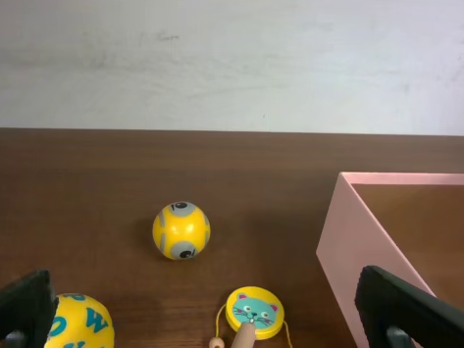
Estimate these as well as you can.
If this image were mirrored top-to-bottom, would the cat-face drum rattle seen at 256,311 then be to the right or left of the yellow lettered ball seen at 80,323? Right.
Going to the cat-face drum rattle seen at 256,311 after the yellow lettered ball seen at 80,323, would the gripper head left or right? Right.
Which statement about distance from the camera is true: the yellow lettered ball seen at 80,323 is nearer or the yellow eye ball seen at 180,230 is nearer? The yellow lettered ball is nearer.
